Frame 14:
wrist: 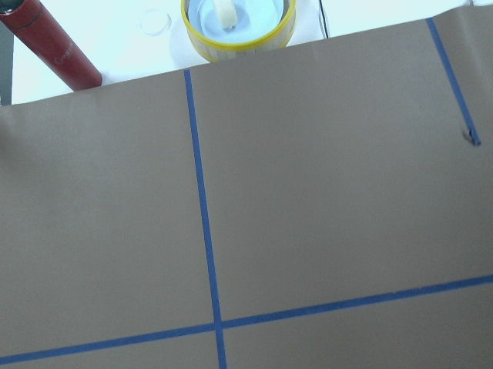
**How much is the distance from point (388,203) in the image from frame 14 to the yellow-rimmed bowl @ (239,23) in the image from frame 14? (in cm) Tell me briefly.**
approx 37 cm

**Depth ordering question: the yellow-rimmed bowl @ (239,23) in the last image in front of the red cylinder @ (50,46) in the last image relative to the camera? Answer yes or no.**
No.

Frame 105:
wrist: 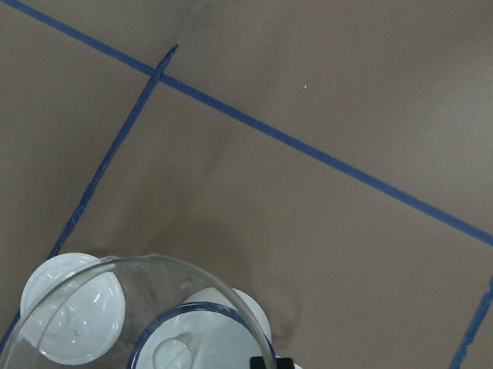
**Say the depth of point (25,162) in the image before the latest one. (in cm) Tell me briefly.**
Looks like 54 cm.

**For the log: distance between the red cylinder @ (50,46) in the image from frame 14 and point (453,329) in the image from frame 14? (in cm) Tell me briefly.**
Approximately 66 cm.

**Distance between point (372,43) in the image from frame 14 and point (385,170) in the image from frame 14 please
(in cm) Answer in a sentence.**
That's roughly 20 cm.

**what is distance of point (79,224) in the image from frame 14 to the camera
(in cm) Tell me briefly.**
51 cm from the camera.

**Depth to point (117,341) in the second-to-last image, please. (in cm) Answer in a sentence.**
The depth is 46 cm.

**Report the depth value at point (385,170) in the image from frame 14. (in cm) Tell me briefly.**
Depth: 50 cm.

